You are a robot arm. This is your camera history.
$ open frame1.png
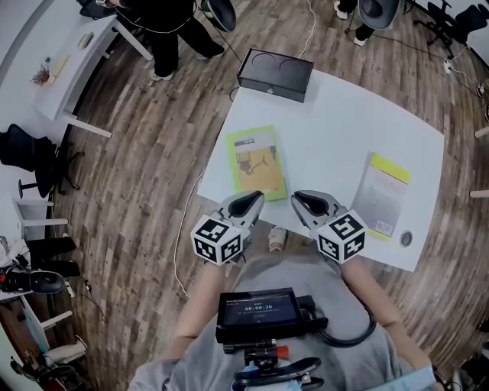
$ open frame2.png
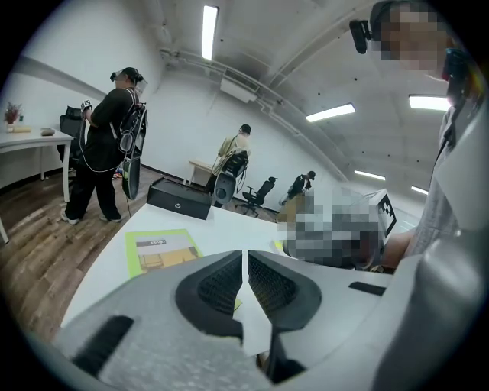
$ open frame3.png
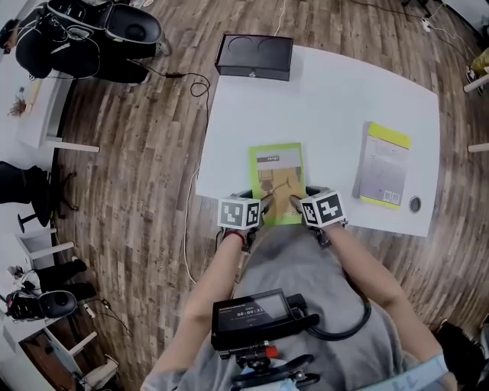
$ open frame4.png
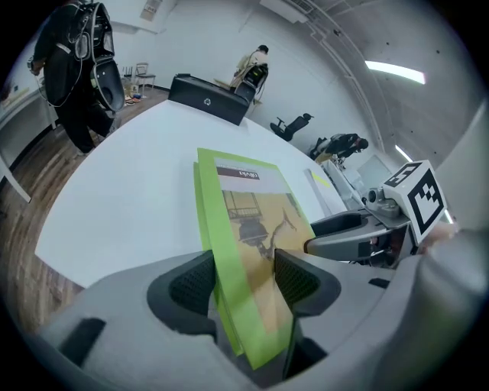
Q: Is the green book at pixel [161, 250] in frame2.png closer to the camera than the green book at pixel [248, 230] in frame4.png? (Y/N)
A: N.
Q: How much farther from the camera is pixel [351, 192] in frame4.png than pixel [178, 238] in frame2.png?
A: 1.08 meters.
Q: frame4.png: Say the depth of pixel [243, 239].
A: 0.10 meters.
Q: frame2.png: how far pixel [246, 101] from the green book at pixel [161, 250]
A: 3.73 meters.
